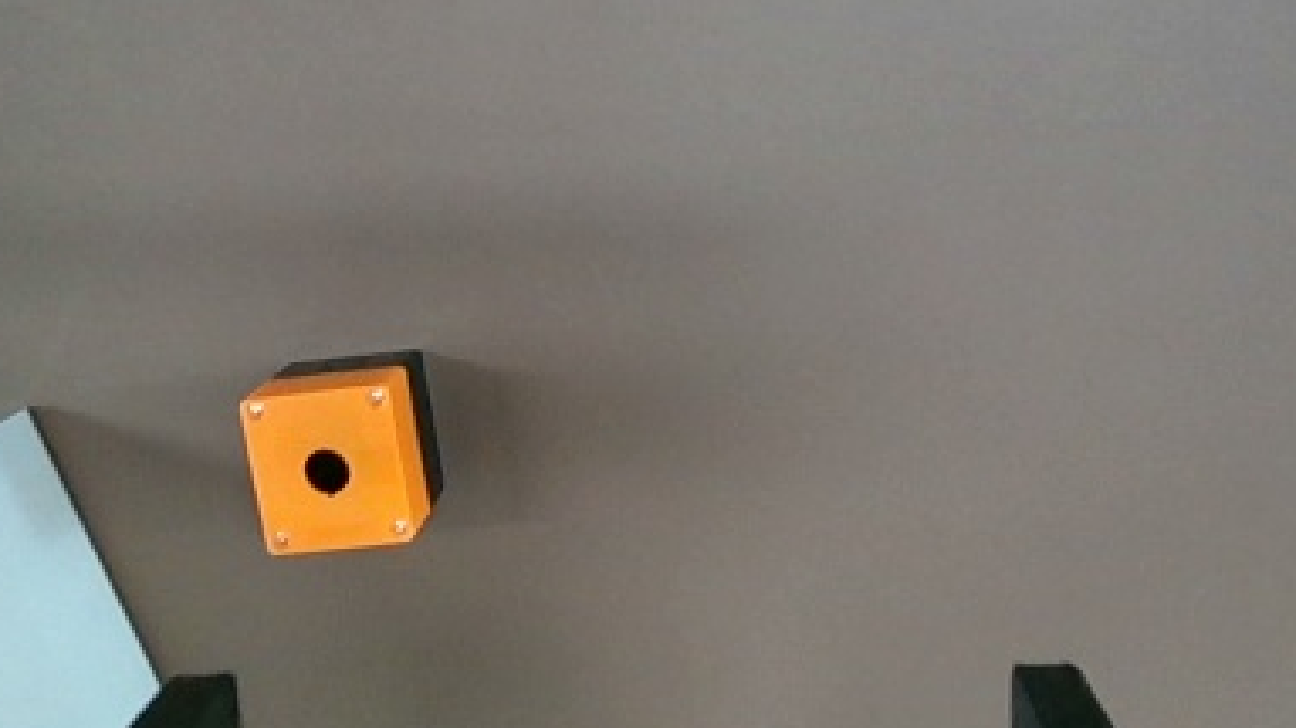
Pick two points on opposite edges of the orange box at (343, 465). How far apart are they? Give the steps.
Actual span ≈ 9.1 cm
Endpoints: (329, 359), (355, 547)
Apparent span = √((355 - 329)² + (547 - 359)²) = 190 px
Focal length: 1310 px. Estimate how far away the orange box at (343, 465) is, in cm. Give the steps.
Depth = focal length · actual span / apparent span = 1310 · 9.1 / 190 = 62.7 cm
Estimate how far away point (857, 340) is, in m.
0.661
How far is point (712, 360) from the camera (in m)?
0.666
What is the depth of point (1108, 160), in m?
0.640
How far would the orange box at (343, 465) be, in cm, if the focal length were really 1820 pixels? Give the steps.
Depth = focal length · actual span / apparent span = 1820 · 9.1 / 190 = 87.2 cm
